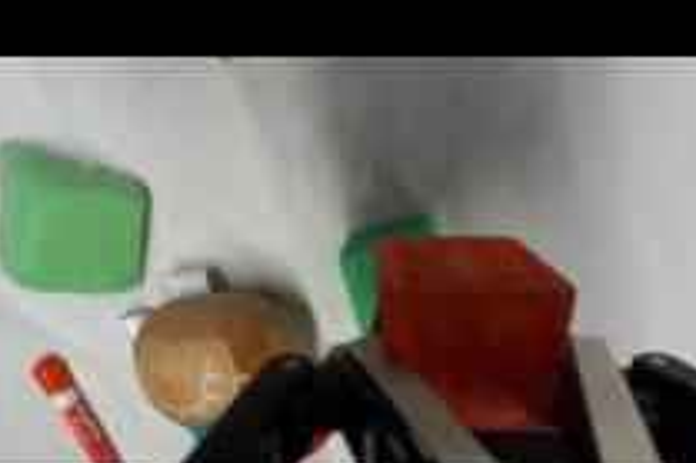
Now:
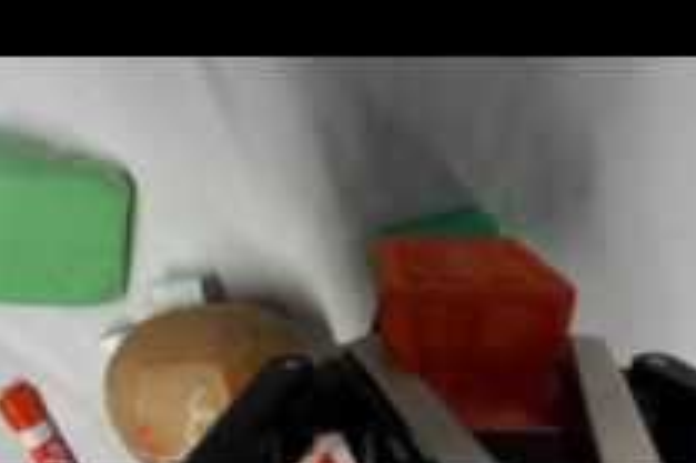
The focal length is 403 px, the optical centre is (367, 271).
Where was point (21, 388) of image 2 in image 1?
[52, 359]
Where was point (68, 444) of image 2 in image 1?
[92, 406]
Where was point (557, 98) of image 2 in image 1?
[489, 131]
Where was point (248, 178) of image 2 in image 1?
[243, 189]
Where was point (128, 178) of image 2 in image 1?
[144, 189]
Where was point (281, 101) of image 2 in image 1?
[270, 128]
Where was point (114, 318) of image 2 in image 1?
[132, 302]
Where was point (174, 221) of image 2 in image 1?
[182, 223]
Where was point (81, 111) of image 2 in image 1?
[103, 132]
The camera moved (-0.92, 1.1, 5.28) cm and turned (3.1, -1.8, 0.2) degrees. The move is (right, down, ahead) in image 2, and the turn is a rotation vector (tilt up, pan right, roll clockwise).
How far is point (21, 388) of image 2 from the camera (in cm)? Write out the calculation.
In image 1: (52, 359)
Lens distortion: small
With the camera's turn undone = (52, 359) rotated by (-3.1, 1.8, -0.2) degrees = (68, 381)
Disparity in x = 68 - 21 = 47 px
Pixels from centre = 68 - 367 = -299 px
Depth = (focal length · move right - pixels from centre · move ahead) / disparity = (403 · (-0.92) - (-299) · 5.28) / 47 = (-370.76 - (-1578.72)) / 47 = 1207.96 / 47 = 25.7 cm
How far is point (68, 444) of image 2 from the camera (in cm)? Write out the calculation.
In image 1: (92, 406)
Lens distortion: small
With the camera's turn undone = (92, 406) rotated by (-3.1, 1.8, -0.2) degrees = (106, 429)
Disparity in x = 106 - 68 = 38 px
Pixels from centre = 106 - 367 = -261 px
Depth = (focal length · move right - pixels from centre · move ahead) / disparity = (403 · (-0.92) - (-261) · 5.28) / 38 = (-370.76 - (-1378.08)) / 38 = 1007.32 / 38 = 26.5 cm
